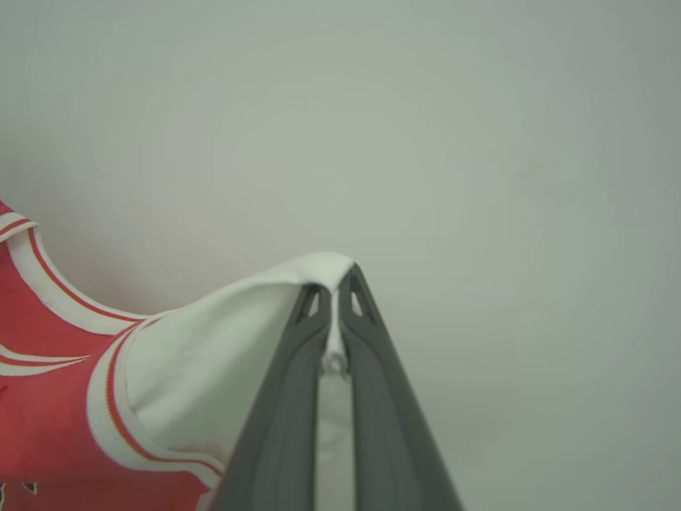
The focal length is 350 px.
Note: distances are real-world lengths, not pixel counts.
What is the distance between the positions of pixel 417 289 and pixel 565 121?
0.544ft

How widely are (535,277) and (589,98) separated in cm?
13.5

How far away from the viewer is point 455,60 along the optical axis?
0.850 feet

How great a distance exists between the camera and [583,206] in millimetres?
259

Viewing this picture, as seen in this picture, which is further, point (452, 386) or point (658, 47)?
point (452, 386)

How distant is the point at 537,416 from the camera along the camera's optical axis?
29.5 centimetres

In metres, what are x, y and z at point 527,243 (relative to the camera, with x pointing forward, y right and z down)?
(0.274, 0.146, -0.009)

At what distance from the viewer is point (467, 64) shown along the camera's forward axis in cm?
25.8

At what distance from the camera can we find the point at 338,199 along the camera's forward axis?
29.9 centimetres

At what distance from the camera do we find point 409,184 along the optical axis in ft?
0.932

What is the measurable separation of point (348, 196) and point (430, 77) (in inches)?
4.34

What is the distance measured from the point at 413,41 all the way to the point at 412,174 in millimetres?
99

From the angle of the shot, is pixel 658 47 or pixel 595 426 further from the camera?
pixel 595 426

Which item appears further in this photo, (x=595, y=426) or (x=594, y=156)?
(x=595, y=426)

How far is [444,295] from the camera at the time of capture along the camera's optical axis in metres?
0.294

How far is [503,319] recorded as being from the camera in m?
0.287

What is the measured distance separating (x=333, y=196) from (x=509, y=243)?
5.80 inches

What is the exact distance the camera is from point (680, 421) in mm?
270

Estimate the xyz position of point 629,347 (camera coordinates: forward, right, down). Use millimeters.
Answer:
(270, 225, 72)

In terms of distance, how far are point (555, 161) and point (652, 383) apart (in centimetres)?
19.1

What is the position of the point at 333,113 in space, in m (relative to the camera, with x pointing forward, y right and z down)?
(0.285, -0.006, -0.116)
